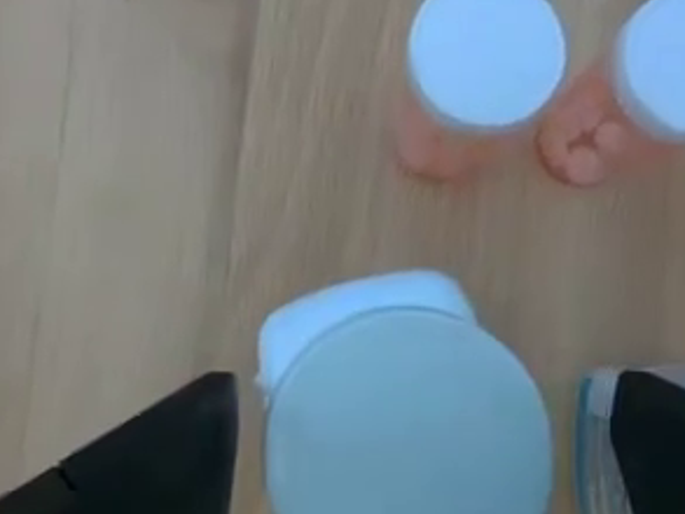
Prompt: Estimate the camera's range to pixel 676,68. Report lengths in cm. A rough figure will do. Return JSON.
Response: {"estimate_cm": 13}

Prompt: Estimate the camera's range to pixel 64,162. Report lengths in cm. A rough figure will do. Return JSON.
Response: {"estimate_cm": 23}

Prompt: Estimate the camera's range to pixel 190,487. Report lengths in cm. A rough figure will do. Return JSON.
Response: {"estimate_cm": 8}

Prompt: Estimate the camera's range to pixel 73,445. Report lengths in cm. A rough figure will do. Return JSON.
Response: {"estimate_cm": 22}

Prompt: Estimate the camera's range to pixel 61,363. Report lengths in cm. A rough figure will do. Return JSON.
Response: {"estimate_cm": 22}

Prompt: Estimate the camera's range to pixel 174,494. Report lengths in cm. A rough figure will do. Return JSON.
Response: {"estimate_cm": 8}

